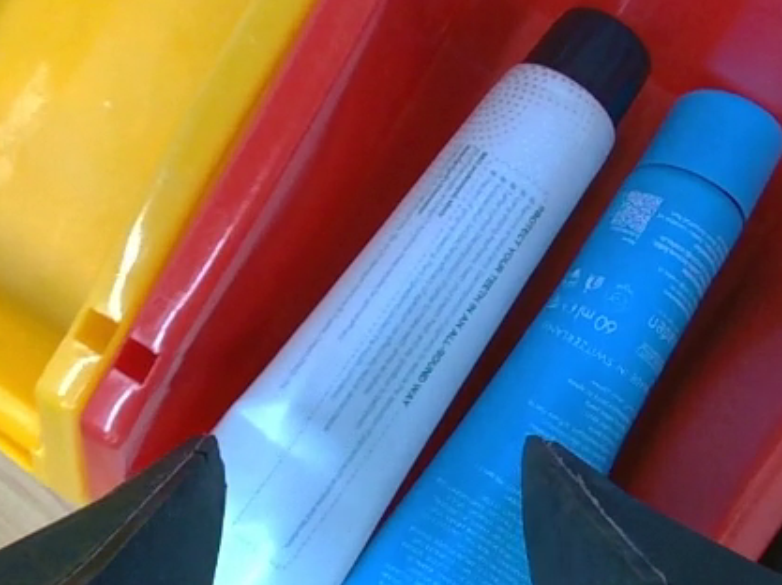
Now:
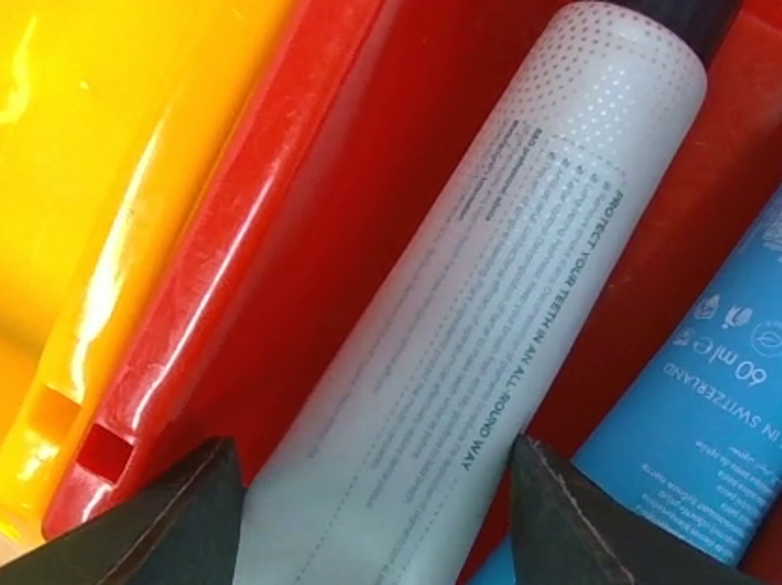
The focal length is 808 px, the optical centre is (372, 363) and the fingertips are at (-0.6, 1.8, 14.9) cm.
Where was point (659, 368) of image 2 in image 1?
[539, 325]
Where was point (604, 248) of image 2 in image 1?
[528, 248]
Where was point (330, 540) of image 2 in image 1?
[292, 455]
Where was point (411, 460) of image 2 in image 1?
[362, 395]
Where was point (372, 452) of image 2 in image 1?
[333, 386]
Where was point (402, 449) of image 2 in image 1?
[356, 385]
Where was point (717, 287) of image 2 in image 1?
[579, 262]
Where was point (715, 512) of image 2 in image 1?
[584, 434]
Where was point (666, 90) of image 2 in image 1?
[581, 135]
